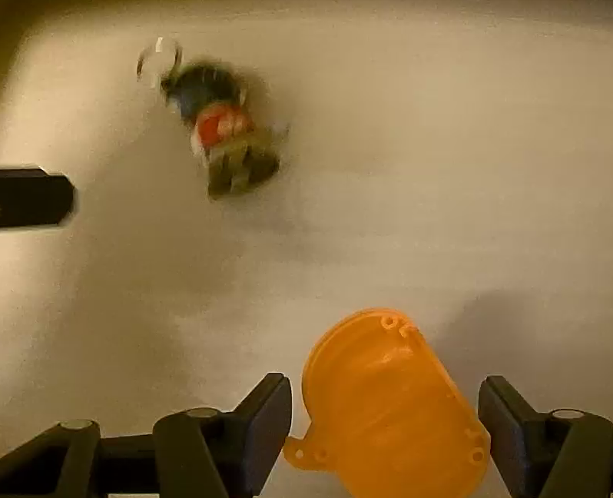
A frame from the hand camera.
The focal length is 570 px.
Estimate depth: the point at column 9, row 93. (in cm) Estimated at 32.6 centimetres.
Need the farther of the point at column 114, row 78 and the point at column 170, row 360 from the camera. The point at column 114, row 78 sits farther back.
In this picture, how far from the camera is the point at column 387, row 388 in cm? Its depth is about 12.4 centimetres.
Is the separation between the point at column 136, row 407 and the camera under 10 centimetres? no
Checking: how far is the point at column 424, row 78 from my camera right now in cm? Depth: 26.7 centimetres.
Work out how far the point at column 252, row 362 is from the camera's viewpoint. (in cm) Its depth is about 24.6 centimetres.
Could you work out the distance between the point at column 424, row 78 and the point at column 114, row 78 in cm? They're about 17.5 centimetres apart.
